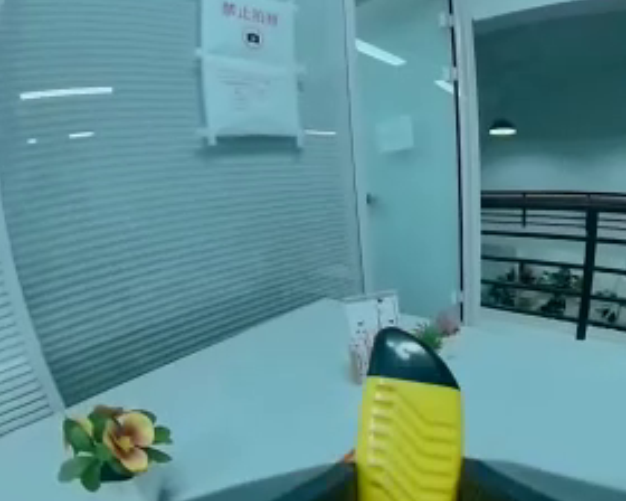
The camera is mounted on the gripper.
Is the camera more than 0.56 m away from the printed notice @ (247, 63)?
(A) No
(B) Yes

(B)

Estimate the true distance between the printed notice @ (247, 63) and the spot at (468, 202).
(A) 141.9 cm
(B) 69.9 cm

(A)

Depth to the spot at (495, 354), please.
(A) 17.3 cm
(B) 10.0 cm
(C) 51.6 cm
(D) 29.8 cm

(C)

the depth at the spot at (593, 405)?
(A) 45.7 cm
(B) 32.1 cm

(B)

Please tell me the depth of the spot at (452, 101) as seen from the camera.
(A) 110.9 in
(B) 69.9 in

(B)

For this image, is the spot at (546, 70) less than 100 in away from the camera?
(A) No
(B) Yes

(A)

